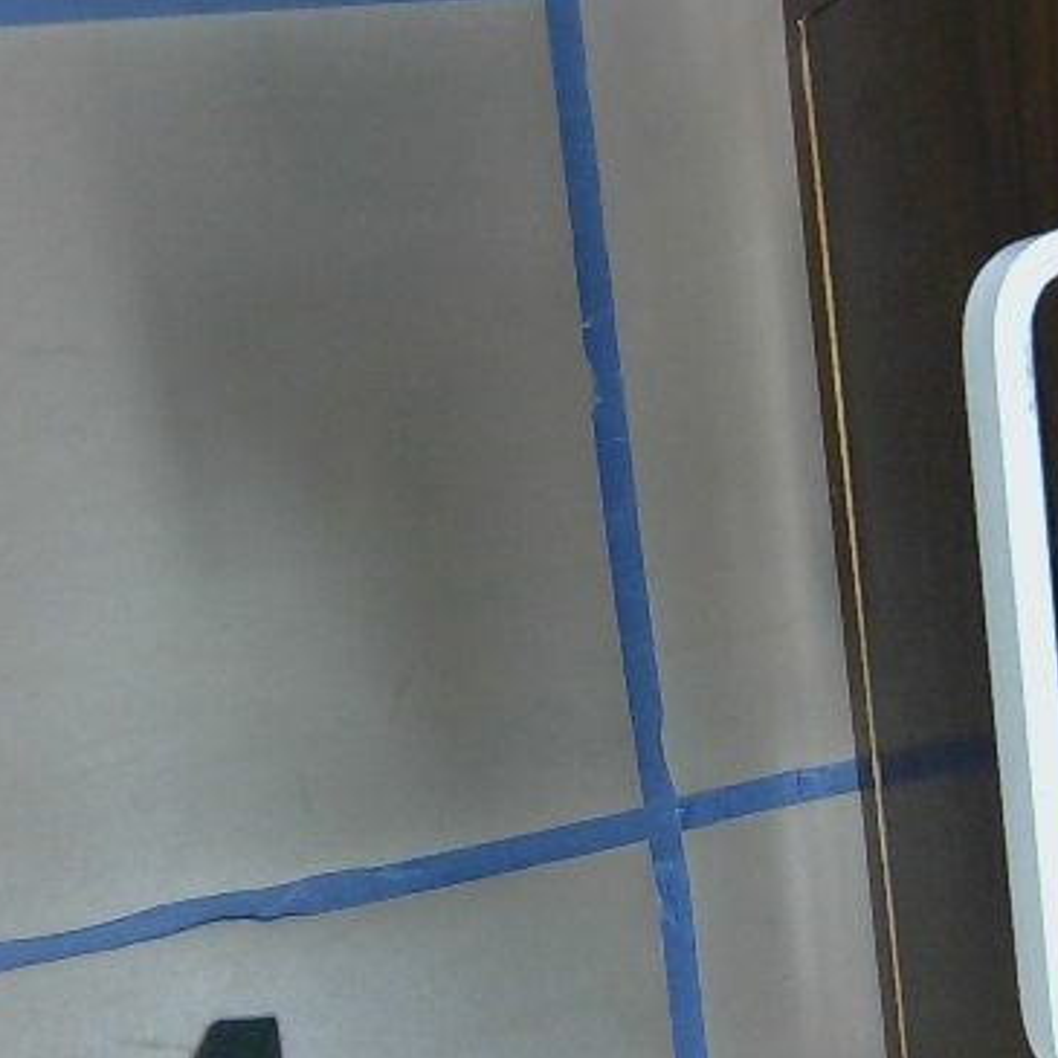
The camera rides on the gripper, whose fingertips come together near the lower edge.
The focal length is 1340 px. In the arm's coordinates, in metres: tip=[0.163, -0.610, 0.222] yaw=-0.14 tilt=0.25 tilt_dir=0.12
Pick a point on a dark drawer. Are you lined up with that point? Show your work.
Dark drawer: pixel (1039, 671)
Spot straight below the gripper: (439, 727)
Error right in the picture ≈ 0.088 m
Error up in the picture ≈ 0.032 m
Picture right, in the arm's axes = (cos(yaw), sin(yaw)) = (cos(-0.14), sin(-0.14)) = (0.990, -0.140)
Picture up, in the arm's axes = (-sin(yaw), cos(yaw)) = (0.140, 0.990)
Move = error right × picture right + error up × picture up = 0.088 × (0.990, -0.140) + 0.032 × (0.140, 0.990) = (0.092, 0.019) m
Goal = tip + move = (0.163, -0.610) + (0.092, 0.019) = (0.255, -0.591) m
Length of the move = √(0.092² + 0.019²) = 0.094 m
Lined up (within 0.02 m)? 0.094 ≥ 0.02, so no
